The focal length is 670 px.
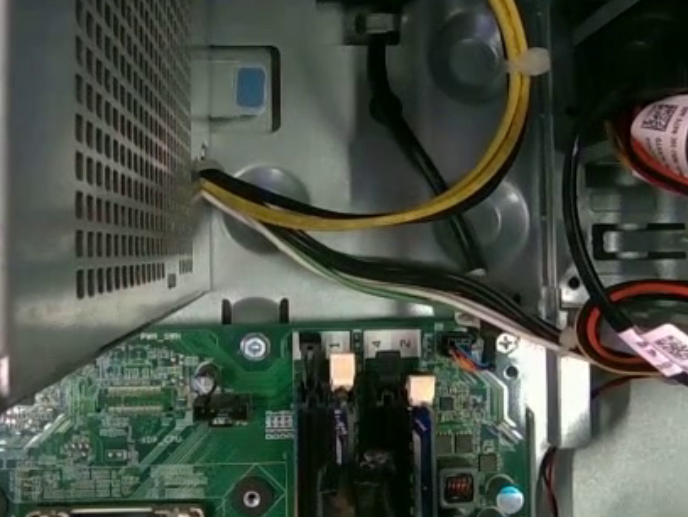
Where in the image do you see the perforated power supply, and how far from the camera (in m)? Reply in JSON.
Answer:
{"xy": [93, 90], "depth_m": 0.076}

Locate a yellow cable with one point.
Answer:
(516, 34)

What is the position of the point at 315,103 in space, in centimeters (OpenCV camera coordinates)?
(-0.9, -4.7, 20.4)

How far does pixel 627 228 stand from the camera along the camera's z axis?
0.21 meters

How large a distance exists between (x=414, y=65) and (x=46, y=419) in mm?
151

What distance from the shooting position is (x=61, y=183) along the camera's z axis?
64 mm

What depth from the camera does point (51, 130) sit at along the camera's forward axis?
61mm

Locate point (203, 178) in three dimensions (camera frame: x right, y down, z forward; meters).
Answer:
(-0.038, -0.021, 0.177)

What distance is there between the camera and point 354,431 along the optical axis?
0.626 ft

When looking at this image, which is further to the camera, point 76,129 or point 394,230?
point 394,230

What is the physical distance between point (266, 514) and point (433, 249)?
92mm

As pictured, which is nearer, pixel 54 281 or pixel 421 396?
pixel 54 281

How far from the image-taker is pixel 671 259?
20.8 centimetres

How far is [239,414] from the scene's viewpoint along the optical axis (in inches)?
7.45

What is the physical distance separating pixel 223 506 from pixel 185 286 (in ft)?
0.25

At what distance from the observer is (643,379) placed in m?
0.22

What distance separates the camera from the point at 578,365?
0.674 ft

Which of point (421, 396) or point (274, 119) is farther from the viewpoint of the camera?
point (274, 119)

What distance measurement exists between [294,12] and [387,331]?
0.10 meters
